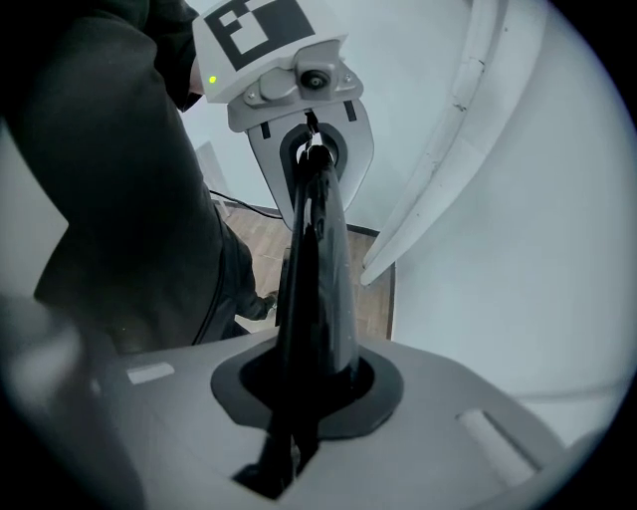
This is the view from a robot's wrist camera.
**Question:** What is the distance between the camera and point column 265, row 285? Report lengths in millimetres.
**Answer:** About 1134 mm

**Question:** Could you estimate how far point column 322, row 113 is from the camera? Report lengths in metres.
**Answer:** About 0.079 m

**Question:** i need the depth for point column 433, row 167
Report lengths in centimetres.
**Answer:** About 39.3 cm

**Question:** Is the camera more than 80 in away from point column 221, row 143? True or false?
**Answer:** False

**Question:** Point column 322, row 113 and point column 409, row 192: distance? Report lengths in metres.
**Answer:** About 0.644 m

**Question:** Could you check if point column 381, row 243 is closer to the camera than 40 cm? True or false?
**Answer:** False

